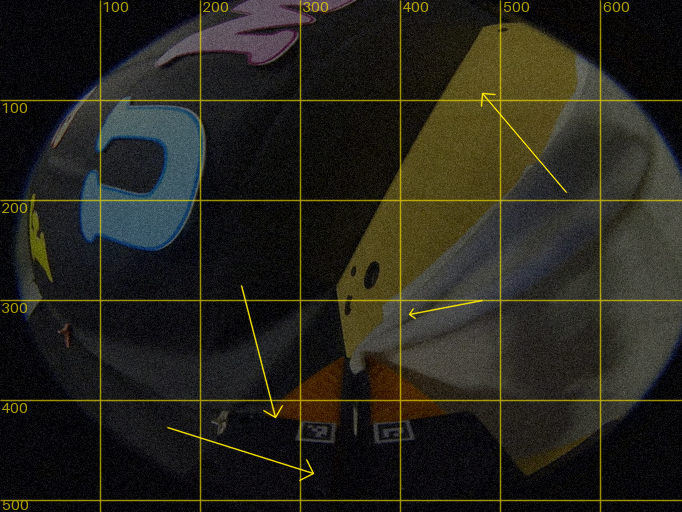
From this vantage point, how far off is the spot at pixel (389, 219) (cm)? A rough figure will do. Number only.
43
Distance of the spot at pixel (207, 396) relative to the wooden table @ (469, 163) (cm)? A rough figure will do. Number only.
83
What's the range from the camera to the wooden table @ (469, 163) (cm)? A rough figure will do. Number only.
25
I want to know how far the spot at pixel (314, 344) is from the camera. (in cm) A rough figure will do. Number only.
58
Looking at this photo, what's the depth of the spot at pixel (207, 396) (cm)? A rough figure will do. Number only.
44
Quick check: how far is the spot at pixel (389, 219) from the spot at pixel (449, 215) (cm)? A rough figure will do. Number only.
17
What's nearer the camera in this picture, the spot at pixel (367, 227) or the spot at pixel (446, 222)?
spot at pixel (446, 222)
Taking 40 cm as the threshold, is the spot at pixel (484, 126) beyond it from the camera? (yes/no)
No.
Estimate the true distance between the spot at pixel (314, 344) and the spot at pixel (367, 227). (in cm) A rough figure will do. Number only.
38
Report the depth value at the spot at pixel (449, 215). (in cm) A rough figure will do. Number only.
27
